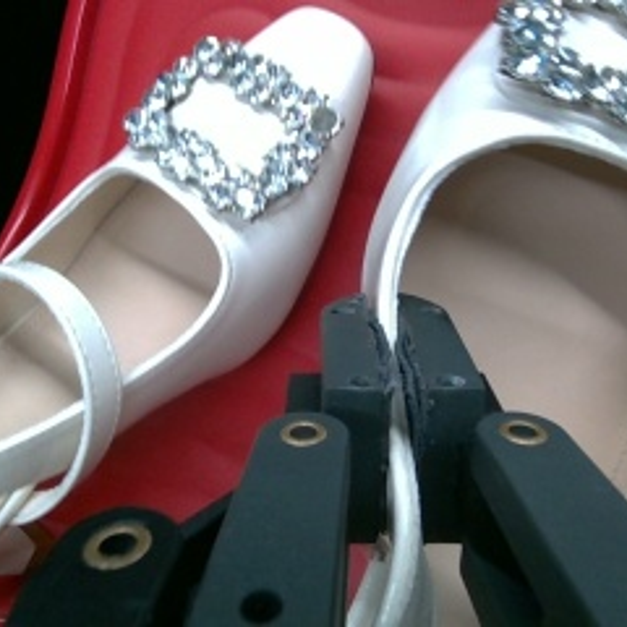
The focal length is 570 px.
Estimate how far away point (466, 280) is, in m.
0.157
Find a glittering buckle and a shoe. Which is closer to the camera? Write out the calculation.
Glittering buckle: pixel (239, 189), depth: about 14.3 cm
Shoe: pixel (155, 275), depth: about 18.1 cm
Compare the depths: 14.3 < 18.1
Answer: glittering buckle
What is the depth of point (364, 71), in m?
0.161
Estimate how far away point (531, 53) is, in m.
0.102
